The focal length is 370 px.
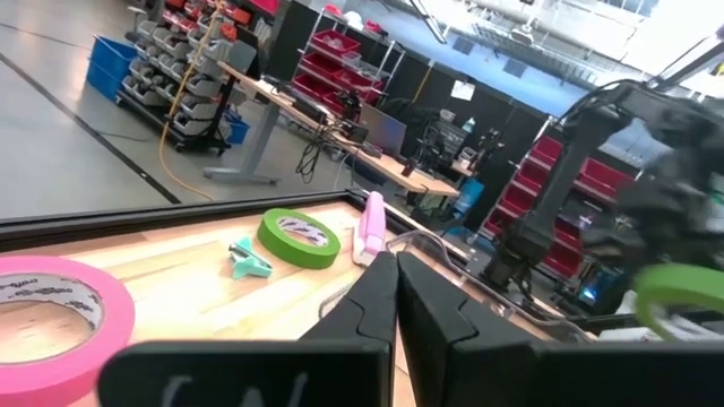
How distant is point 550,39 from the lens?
14.512 ft

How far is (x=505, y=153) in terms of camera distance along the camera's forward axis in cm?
456.9

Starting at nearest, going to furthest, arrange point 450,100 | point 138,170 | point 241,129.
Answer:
point 138,170 < point 241,129 < point 450,100

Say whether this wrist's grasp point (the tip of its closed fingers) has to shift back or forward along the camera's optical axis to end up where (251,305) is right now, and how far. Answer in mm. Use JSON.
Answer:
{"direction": "forward", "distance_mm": 269}

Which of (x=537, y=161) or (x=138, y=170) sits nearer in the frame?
(x=138, y=170)

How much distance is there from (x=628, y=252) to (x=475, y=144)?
4.593 metres

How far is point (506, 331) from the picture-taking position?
0.199 feet

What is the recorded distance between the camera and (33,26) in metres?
3.610

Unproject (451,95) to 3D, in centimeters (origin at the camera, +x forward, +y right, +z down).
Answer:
(496.9, 118.0, -151.5)

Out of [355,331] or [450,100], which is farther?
[450,100]

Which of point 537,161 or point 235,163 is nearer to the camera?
point 235,163

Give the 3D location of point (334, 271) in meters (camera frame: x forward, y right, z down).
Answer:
(0.525, -0.044, 0.093)

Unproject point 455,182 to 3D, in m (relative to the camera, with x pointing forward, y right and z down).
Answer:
(4.707, 1.159, -0.313)

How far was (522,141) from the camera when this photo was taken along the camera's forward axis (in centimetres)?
450.3

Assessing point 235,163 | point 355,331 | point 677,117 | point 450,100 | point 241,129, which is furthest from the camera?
point 450,100

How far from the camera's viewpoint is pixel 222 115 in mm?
3152

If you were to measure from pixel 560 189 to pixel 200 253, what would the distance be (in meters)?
0.631

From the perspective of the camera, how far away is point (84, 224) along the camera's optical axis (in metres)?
0.347

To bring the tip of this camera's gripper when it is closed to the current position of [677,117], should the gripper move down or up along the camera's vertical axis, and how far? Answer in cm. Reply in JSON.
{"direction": "up", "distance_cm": 12.9}

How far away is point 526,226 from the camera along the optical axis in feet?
2.281

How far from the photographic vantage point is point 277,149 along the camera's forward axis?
403.3 cm

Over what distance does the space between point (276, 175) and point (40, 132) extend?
1.630 metres

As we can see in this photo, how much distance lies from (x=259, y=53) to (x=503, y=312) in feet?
8.082

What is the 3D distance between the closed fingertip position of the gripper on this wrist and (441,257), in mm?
686

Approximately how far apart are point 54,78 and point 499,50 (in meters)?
4.755

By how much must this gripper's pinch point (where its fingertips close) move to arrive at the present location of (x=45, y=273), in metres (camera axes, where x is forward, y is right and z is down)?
(0.160, -0.247, 0.030)

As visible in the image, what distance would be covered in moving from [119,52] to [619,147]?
508.3 centimetres
